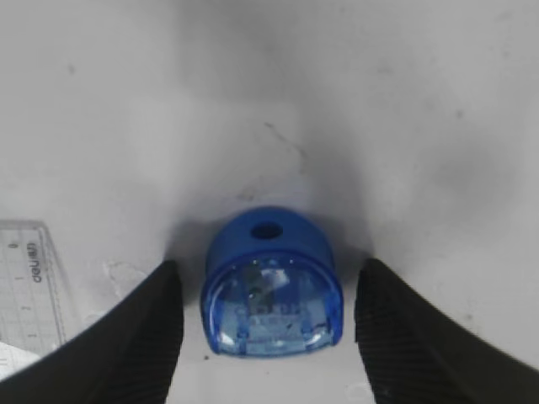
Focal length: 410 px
The blue pencil sharpener at pixel (272,298) width, in centimetres? Reply in plain English. Close to 3.2 cm.
How far from the camera would you say the ruler at pixel (32,285) is, in centimetres? Reply in plain English. I'd estimate 11.8 cm.
